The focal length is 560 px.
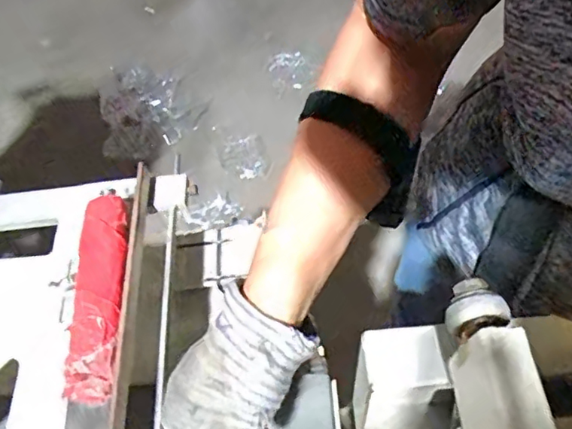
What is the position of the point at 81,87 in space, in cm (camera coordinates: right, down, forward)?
(-62.6, -38.8, 170.0)

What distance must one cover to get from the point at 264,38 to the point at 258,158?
48.2 cm

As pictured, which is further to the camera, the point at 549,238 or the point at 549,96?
the point at 549,238

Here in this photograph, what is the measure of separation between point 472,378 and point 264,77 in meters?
1.609

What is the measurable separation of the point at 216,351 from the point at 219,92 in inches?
57.40

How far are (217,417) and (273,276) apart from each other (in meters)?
0.086

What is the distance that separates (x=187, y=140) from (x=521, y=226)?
4.265ft

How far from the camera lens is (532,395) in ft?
0.698

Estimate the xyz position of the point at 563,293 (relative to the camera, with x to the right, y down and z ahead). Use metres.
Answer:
(0.190, 0.054, 0.384)

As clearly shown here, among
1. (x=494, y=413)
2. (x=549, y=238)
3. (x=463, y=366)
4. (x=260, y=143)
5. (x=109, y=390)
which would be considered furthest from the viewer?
(x=260, y=143)

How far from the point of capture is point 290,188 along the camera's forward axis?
1.131ft

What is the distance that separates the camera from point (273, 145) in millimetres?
1581

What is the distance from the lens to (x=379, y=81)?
0.339 metres

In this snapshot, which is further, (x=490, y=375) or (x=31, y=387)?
(x=31, y=387)

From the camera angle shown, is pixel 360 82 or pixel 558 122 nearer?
pixel 558 122

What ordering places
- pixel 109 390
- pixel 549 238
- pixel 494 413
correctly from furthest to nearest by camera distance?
pixel 549 238 → pixel 109 390 → pixel 494 413

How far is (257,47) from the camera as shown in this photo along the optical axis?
1.807 metres

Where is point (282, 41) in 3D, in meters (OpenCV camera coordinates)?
(-0.011, -0.555, 1.791)

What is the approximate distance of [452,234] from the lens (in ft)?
1.522

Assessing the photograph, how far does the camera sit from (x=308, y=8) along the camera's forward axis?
1808 mm

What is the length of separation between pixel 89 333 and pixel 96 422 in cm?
5.2

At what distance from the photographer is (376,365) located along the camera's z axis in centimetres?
38.9

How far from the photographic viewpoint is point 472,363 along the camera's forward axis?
231mm
